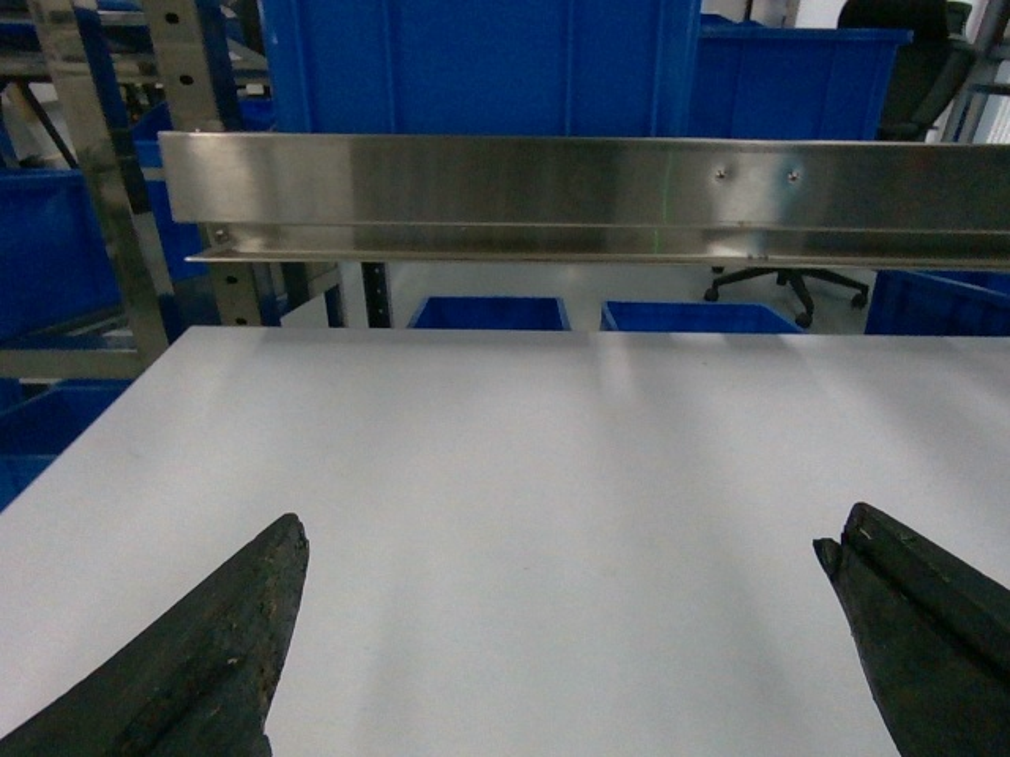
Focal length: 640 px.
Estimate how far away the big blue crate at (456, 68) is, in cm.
47.6
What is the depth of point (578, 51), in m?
0.459
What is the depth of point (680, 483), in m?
0.418
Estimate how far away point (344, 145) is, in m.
0.475
